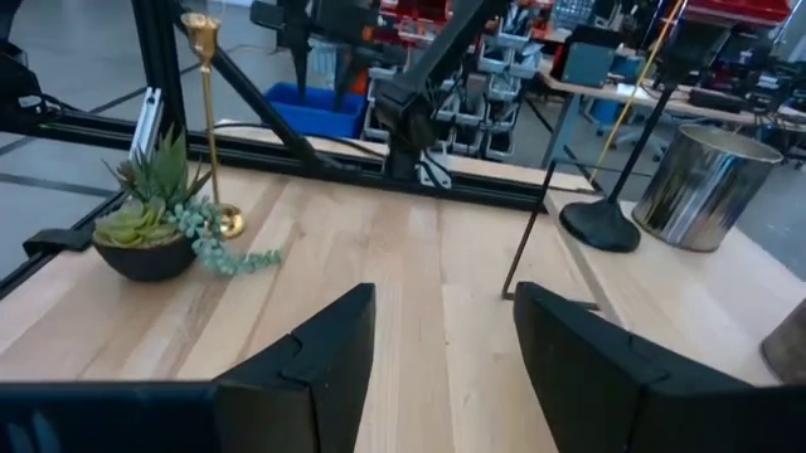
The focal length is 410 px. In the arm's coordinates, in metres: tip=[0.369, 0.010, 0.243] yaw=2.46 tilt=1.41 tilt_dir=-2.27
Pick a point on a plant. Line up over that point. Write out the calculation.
Plant: at (144, 220)
Going straight down, the gripper lands: below the image
Gap right in the image ~ -0.244 m
Gap up in the image ~ 0.255 m
Image right, in the arm's axes = (cos(yaw), sin(yaw)) = (cos(2.46), sin(2.46)) = (-0.777, 0.630)
Image up, in the arm's axes = (-sin(yaw), cos(yaw)) = (-0.630, -0.777)
Move = gap right * image right + gap up * image up = -0.244 * (-0.777, 0.630) + 0.255 * (-0.630, -0.777) = (0.029, -0.352) m
Goal = tip + move = (0.369, 0.010) + (0.029, -0.352) = (0.398, -0.342) m
Distance to move = sqrt(0.029**2 + (-0.352)**2) = 0.353 m
Lined up before the move (within 0.02 m)? 0.353 >= 0.02, so no
